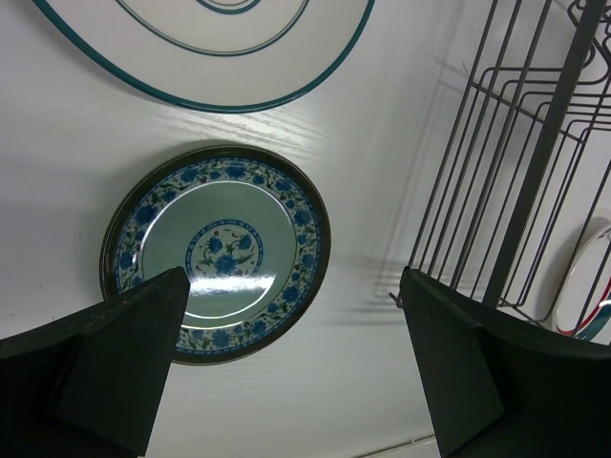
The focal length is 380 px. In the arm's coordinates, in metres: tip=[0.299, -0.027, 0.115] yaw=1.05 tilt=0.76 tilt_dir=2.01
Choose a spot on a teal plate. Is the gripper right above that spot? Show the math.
Teal plate: at (232, 214)
Going straight down, the gripper lands at: (216, 219)
Error right in the picture ≈ 0.011 m
Error up in the picture ≈ 0.002 m
Picture right, in the arm's axes = (cos(yaw), sin(yaw)) = (cos(1.05), sin(1.05)) = (0.498, 0.867)
Picture up, in the arm's axes = (-sin(yaw), cos(yaw)) = (-0.867, 0.498)
Move = error right × picture right + error up × picture up = 0.011 × (0.498, 0.867) + 0.002 × (-0.867, 0.498) = (0.004, 0.011) m
Target = tip + move = (0.299, -0.027) + (0.004, 0.011) = (0.303, -0.016) m
Length of the move = √(0.004² + 0.011²) = 0.012 m
Lined up (within 0.02 m)? 0.012 < 0.02, so yes
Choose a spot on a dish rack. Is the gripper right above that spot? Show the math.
Dish rack: at (527, 131)
Going straight down, the gripper lands at: (216, 219)
Error right in the picture ≈ 0.317 m
Error up in the picture ≈ 0.052 m
Picture right, in the arm's axes = (cos(yaw), sin(yaw)) = (cos(1.05), sin(1.05)) = (0.498, 0.867)
Picture up, in the arm's axes = (-sin(yaw), cos(yaw)) = (-0.867, 0.498)
Move = error right × picture right + error up × picture up = 0.317 × (0.498, 0.867) + 0.052 × (-0.867, 0.498) = (0.113, 0.301) m
Target = tip + move = (0.299, -0.027) + (0.113, 0.301) = (0.412, 0.274) m
Length of the move = √(0.113² + 0.301²) = 0.322 m
Lined up (within 0.02 m)? 0.322 ≥ 0.02, so no
